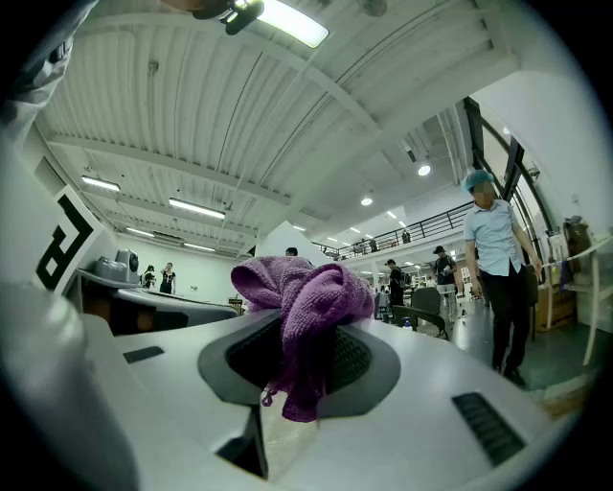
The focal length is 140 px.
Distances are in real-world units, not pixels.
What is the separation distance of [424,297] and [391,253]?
4.727 meters

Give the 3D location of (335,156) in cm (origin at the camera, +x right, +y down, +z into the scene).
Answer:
(43.5, -115.4, 179.2)

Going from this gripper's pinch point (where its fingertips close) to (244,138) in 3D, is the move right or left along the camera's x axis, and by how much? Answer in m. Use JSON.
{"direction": "left", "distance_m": 0.790}

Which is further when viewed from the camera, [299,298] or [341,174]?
[341,174]

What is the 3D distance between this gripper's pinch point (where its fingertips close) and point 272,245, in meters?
4.300

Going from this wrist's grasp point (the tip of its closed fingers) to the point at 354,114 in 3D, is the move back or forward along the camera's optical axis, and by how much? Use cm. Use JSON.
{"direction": "forward", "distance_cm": 108.3}

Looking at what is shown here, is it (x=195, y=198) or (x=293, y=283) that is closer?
(x=293, y=283)

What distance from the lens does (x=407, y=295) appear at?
3.250 meters

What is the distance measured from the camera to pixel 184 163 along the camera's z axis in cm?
178.5

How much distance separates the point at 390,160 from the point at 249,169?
14.287 feet

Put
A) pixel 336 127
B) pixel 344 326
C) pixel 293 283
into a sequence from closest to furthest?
1. pixel 344 326
2. pixel 293 283
3. pixel 336 127

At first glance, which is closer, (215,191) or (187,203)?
(187,203)

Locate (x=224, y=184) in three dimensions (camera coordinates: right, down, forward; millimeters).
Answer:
(-1318, -944, 2149)

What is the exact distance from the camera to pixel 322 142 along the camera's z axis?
1.706 meters

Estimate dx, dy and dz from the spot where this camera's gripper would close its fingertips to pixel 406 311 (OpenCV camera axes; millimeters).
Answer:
(913, 563, 941)

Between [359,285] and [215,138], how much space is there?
242.9 cm

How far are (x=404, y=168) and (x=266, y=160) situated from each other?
15.698 ft

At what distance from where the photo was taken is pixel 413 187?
483.6 centimetres

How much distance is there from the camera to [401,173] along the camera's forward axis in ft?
14.190

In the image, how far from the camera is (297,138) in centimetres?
167.0

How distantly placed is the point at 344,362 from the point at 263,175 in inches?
101.50

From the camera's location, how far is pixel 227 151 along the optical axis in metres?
1.801

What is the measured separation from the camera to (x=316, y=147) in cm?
177.7

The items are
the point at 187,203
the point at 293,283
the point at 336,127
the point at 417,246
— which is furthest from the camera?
the point at 417,246

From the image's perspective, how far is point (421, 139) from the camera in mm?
3118

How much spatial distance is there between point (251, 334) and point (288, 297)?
0.109 ft

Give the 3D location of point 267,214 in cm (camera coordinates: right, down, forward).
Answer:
(-87.6, -65.4, 342.0)
